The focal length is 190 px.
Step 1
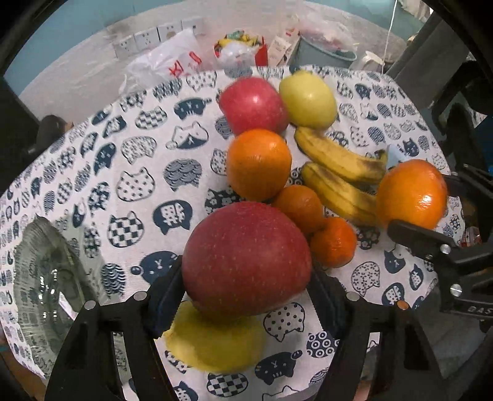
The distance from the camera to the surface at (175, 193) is 179 millimeters.
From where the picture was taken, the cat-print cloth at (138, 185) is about 170 millimeters away.
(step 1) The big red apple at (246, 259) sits 75 millimeters from the camera.
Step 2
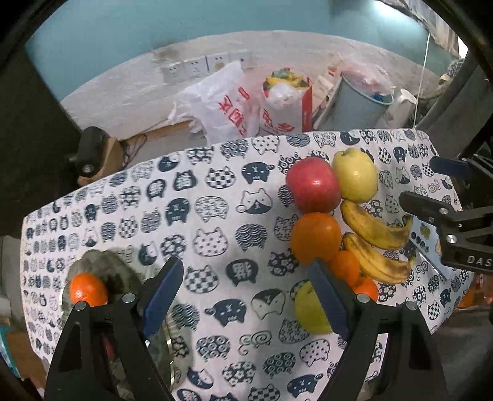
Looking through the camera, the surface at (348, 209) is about 237 millimeters away.
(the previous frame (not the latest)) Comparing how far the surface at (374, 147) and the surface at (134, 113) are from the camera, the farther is the surface at (374, 147).
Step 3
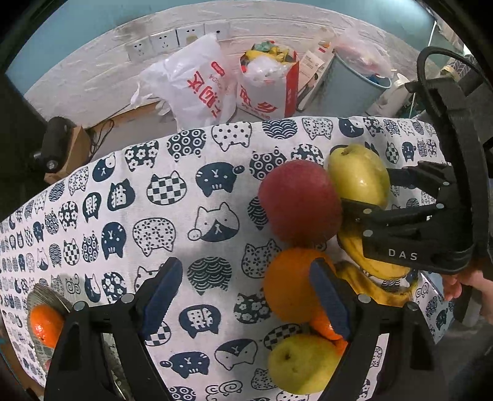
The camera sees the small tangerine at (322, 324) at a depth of 131 millimeters.
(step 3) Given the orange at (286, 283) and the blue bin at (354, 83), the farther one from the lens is the blue bin.
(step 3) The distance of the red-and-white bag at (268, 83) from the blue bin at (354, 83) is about 314 millimeters.
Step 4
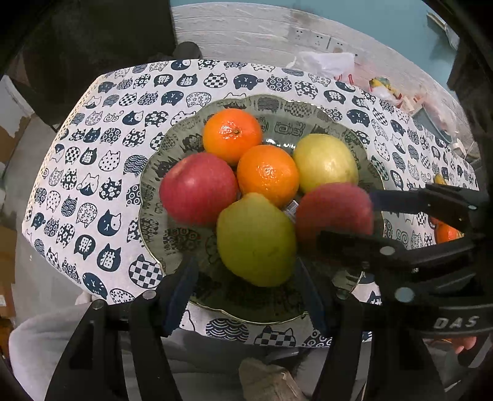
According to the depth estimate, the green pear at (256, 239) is 131 millimeters from the camera.
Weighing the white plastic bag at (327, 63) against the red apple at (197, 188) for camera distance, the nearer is the red apple.
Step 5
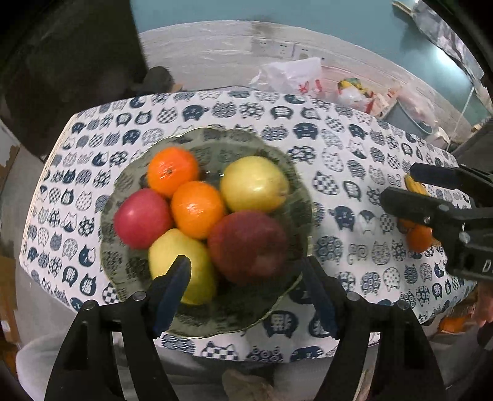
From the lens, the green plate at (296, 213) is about 193 millimeters away.
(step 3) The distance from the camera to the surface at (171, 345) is 134 millimeters.
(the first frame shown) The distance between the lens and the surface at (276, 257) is 79 millimeters.
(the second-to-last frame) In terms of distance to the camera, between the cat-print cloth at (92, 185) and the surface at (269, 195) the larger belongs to the cat-print cloth at (92, 185).
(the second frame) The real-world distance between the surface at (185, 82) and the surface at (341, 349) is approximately 874 millimeters.
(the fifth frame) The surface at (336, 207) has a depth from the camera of 227 millimeters.
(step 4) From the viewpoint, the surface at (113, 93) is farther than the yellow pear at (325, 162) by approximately 104 millimeters.
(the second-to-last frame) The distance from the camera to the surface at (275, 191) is 160 millimeters.
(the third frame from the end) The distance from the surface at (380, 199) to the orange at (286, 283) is 116 millimeters.
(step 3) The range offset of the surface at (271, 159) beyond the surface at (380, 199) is 48 millimeters.
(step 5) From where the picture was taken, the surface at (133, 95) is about 580 millimeters away.
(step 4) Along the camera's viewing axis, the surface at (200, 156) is 159 millimeters out.
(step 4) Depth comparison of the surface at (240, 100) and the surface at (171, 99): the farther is the surface at (171, 99).
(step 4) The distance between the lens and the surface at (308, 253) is 134 millimeters.
